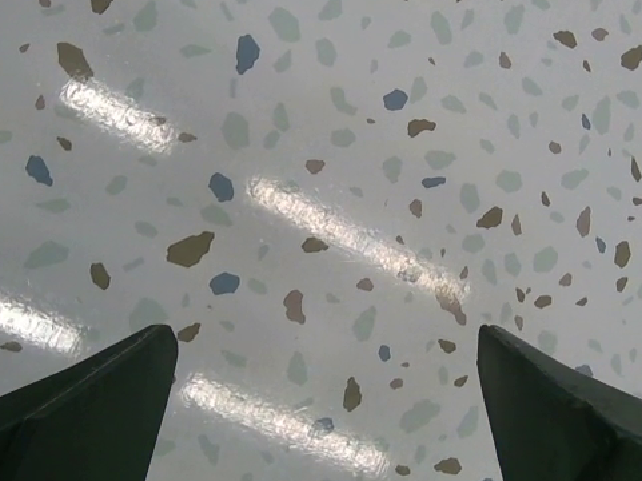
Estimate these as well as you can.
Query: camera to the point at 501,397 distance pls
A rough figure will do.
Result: approximately 5 in
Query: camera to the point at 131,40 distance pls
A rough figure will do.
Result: approximately 11 in
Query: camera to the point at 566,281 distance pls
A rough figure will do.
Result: approximately 13 in
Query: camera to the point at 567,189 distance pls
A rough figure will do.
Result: approximately 13 in
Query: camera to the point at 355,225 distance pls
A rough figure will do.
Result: approximately 12 in
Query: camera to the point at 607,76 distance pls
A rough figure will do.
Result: approximately 14 in
